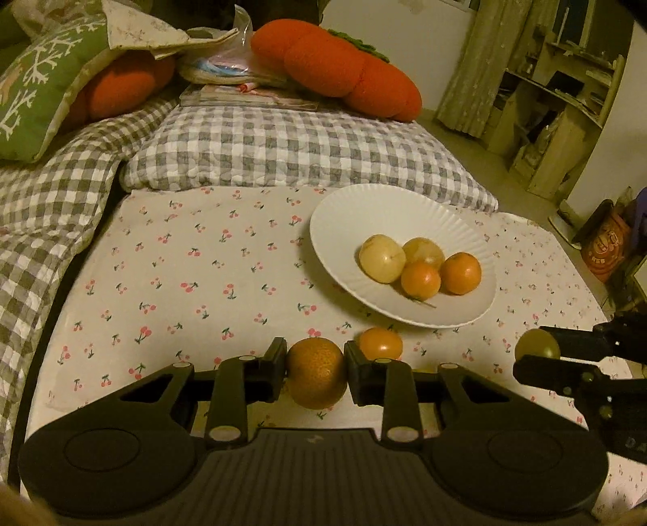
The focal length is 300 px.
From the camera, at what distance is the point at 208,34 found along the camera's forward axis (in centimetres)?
57.8

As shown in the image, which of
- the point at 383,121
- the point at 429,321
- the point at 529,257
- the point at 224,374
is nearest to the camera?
the point at 224,374

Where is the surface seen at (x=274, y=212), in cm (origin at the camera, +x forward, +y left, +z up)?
(35.4, 4.7, 7.7)

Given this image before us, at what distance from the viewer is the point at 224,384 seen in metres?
0.08

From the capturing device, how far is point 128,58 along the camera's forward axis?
0.34m

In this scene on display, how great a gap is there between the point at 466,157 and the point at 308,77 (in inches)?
65.74

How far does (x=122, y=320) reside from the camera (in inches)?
9.14

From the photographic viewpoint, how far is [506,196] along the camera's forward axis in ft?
4.65

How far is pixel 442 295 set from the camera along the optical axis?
0.28 meters

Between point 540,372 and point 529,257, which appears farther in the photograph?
point 529,257

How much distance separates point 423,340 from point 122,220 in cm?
36.7

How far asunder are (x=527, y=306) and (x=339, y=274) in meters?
0.28

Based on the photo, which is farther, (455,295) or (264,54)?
(264,54)

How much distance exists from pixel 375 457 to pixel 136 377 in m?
0.22

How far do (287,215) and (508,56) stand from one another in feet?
7.64

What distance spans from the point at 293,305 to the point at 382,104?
0.39 meters

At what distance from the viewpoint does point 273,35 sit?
38.8cm

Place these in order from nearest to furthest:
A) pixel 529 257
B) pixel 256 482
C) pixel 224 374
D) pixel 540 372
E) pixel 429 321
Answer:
pixel 256 482 → pixel 224 374 → pixel 540 372 → pixel 429 321 → pixel 529 257

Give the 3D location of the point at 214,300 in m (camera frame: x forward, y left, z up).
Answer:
(0.266, 0.092, -0.021)

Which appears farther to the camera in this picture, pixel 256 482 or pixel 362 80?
pixel 362 80

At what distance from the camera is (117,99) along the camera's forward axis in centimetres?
36.1

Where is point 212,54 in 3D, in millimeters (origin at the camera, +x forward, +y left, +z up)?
(451, 201, 439)

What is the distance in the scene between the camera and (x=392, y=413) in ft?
0.22
